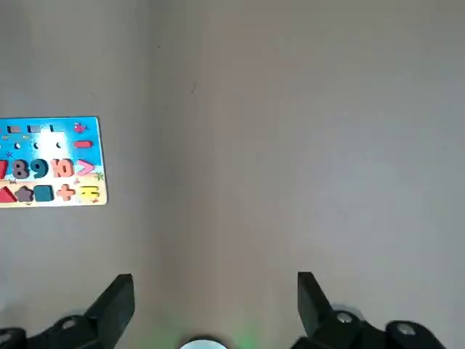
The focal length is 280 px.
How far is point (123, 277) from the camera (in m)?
0.130
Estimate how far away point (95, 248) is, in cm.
60.1
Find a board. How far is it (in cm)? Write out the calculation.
Position in the image: (51, 162)
Edge pixels: (52, 117), (53, 205)
Size in pixels = √((53 - 52)² + (205 - 117)²) = 88 px
Physical size ≈ 17.9 cm
Depth = focal length × physical size / size in pixels = 280 × 17.9 / 88 = 57.0 cm
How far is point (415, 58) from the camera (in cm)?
53.1
